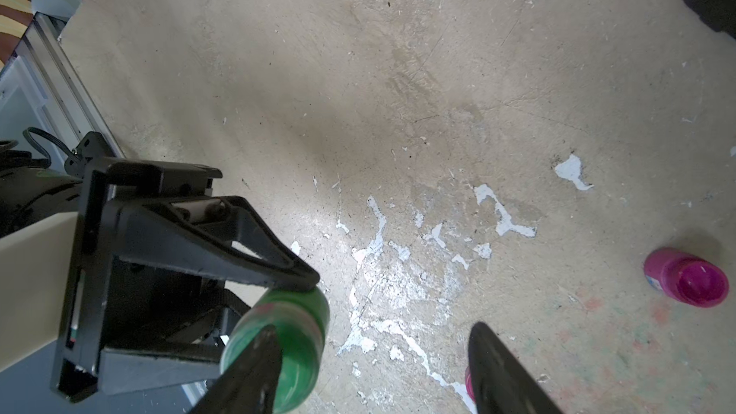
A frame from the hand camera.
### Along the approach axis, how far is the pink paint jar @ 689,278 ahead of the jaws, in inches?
The pink paint jar @ 689,278: 3.8 in.

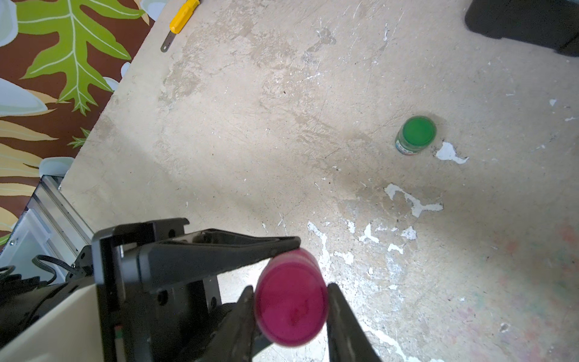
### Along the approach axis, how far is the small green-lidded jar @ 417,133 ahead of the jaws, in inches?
The small green-lidded jar @ 417,133: 6.0 in.

